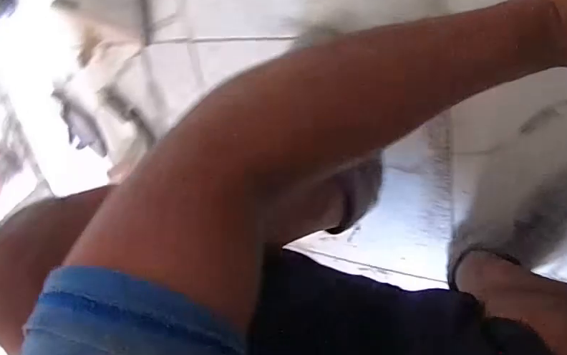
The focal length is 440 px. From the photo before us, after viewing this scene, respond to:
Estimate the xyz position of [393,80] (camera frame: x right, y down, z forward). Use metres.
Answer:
(0.061, -0.054, 0.236)

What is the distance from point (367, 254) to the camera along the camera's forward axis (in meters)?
0.73

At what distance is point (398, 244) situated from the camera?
67.6 centimetres

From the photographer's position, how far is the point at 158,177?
21.8 centimetres

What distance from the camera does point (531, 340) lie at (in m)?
0.25

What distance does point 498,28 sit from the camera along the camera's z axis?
0.786 feet

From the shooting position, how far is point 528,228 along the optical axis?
439mm

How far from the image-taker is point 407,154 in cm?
57.8

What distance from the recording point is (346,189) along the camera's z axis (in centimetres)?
55.1

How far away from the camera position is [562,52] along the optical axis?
0.798ft
